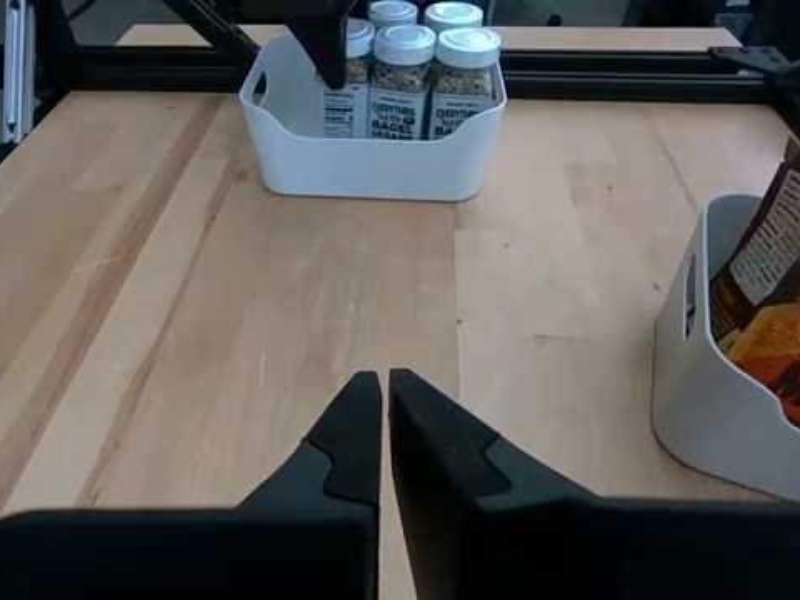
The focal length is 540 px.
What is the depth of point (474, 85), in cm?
38.7
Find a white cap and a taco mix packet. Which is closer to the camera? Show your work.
White cap: at (402, 42), depth ≈ 38.4 cm
Taco mix packet: at (784, 284), depth ≈ 23.7 cm
Comparison: 23.7 < 38.4
Closer to the camera: taco mix packet
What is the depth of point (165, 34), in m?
0.69
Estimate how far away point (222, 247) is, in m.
0.41
